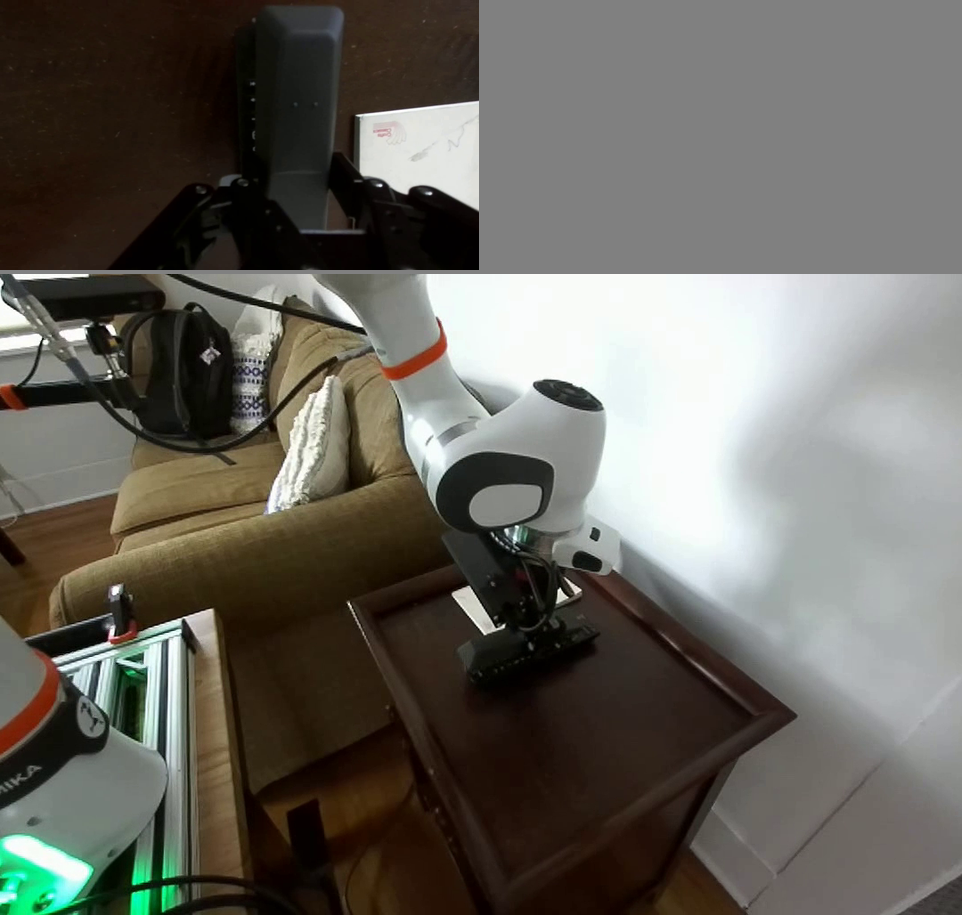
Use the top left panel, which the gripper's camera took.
- Tell me the distance from the camera to the spot at pixel [205, 112].
- It's roughly 19.6 cm from the lens.
- Checking: how far is the plain dark bar seen at [302, 112] from my camera right now?
- Its depth is about 13.5 cm.
- Out of the spot at pixel [267, 87] and the spot at pixel [53, 191], which one is the farther away?
- I'd go with the spot at pixel [53, 191].
- Would you say the spot at pixel [407, 137] or the spot at pixel [319, 201] is farther from the camera?
- The spot at pixel [407, 137] is the more distant one.
- The spot at pixel [296, 210] is how far from the camera?
- Close to 15.8 cm.
- In this picture, how far from the camera is the spot at pixel [304, 93]?
- Its depth is about 13.2 cm.
- Can you estimate how far the spot at pixel [319, 201] is from the plain dark bar seen at [302, 112]?
- The distance is about 5.5 cm.
